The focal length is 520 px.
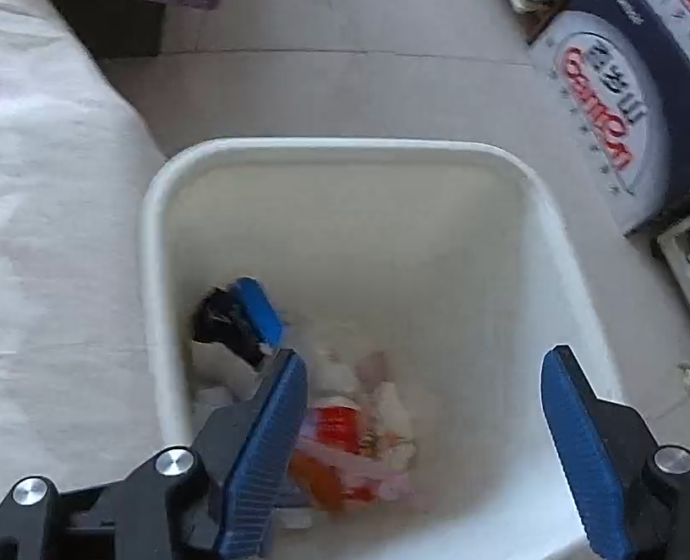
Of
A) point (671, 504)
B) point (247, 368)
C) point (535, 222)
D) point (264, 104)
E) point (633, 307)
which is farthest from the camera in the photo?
point (633, 307)

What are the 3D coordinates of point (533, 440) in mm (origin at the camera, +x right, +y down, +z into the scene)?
(118, 106, 311)

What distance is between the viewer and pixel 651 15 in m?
0.558

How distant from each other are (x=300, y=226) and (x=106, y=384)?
151 millimetres

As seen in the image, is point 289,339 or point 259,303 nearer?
point 259,303

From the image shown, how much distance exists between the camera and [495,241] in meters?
0.324

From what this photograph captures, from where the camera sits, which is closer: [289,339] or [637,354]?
[289,339]

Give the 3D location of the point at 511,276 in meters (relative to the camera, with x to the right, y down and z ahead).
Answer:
(0.104, -0.001, 0.317)

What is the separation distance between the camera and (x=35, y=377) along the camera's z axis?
0.573 feet

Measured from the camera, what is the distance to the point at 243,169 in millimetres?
242

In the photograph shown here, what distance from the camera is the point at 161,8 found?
0.494 meters

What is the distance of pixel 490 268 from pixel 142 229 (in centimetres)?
22.1

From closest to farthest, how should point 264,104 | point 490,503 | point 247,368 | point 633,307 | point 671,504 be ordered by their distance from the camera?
point 671,504 < point 490,503 < point 247,368 < point 264,104 < point 633,307

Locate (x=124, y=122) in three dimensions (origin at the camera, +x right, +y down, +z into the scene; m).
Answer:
(-0.109, -0.073, 0.230)

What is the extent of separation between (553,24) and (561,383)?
2.671 ft

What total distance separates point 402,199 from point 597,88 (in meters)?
0.560

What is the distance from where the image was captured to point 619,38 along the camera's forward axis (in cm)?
61.5

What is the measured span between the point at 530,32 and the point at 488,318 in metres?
0.699

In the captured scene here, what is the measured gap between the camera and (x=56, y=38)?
25.3 centimetres

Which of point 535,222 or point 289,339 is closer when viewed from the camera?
point 535,222

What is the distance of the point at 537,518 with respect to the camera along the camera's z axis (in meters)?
0.268

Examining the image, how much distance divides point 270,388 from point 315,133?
0.523 metres

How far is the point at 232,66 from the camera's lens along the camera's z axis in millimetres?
589
